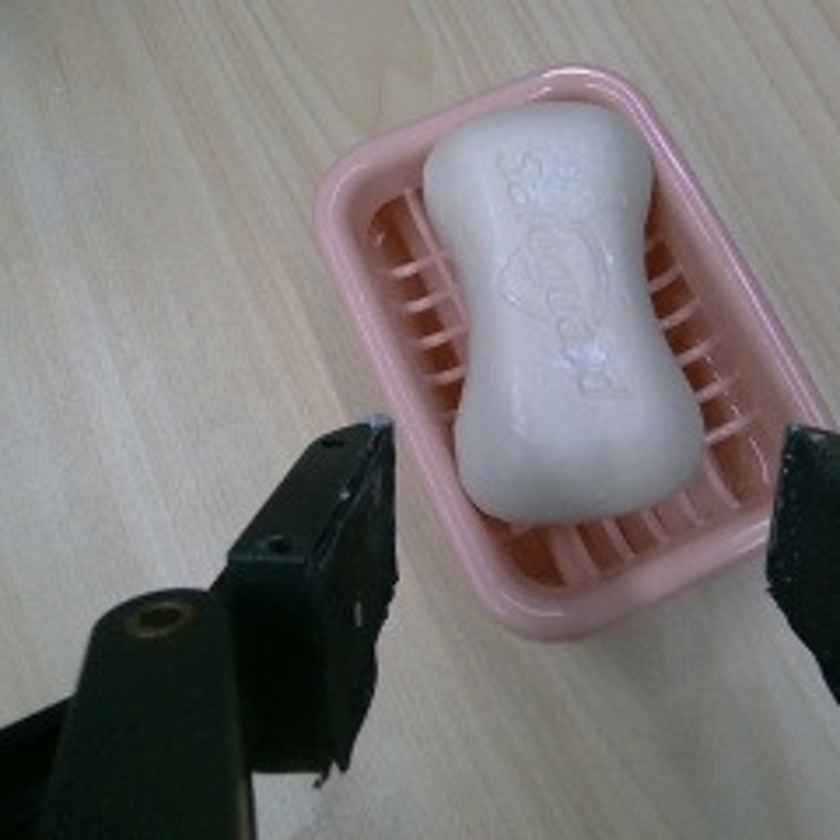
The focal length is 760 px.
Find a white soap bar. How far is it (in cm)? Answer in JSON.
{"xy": [579, 414], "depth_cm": 14.7}
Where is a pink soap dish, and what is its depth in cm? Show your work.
Pixel: (565, 579)
Edge pixels: (454, 108), (690, 581)
Size in the image = √((690 - 454)² + (581 - 108)²) = 529 px
Actual size ≈ 12.0 cm
Distance from the camera = focal length · actual size / size in the image = 760 · 12.0 / 529 = 17.2 cm
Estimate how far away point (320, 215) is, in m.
0.174
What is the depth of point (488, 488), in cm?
15.3
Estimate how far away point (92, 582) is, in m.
0.188
